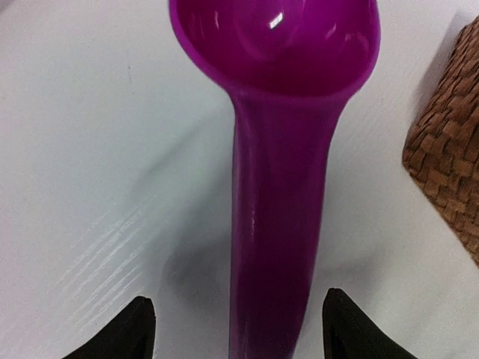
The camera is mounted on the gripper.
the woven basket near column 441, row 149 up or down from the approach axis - Up.
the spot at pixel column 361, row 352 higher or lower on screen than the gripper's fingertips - Lower.
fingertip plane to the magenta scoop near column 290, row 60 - 8.5 cm.
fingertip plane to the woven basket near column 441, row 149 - 2.5 cm.
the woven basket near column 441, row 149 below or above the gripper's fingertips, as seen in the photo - Above.
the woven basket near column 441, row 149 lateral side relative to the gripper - Right.
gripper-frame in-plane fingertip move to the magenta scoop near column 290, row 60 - 3.2 cm to the right / 9.0 cm up.
